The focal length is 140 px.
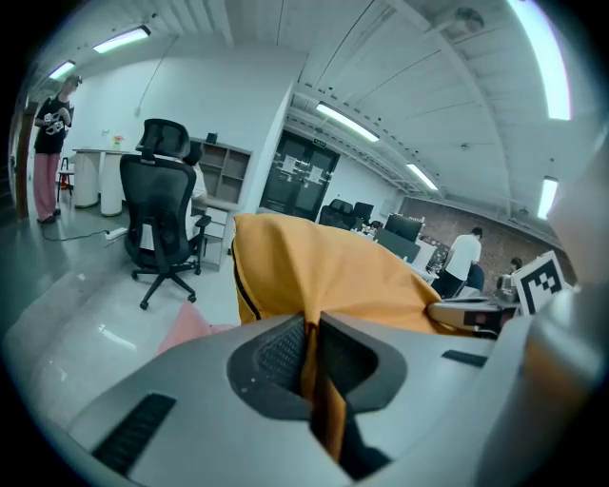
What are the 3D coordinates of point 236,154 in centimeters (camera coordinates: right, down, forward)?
(-73.6, -92.5, 126.6)

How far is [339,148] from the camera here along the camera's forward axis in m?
3.435

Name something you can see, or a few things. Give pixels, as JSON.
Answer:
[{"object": "orange pillow", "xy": [324, 276]}]

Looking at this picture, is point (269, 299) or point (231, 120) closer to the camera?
point (269, 299)

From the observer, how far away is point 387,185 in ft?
14.373

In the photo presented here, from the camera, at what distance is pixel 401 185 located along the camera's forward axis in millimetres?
4100

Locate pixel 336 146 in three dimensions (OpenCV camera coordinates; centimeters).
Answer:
(77.4, -259.8, 340.2)

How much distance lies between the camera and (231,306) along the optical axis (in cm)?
107.3

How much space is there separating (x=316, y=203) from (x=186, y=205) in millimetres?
3881

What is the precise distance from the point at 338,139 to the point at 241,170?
10.376 feet

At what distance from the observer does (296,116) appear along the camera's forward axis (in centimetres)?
260.2

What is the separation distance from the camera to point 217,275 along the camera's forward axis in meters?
1.319

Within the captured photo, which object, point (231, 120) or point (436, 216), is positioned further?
point (436, 216)

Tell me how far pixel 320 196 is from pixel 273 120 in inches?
119.71

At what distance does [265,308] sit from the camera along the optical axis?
0.358 feet

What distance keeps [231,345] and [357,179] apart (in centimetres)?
482.7

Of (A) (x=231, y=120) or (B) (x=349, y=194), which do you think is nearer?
(A) (x=231, y=120)

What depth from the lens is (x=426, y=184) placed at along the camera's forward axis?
327.8 centimetres
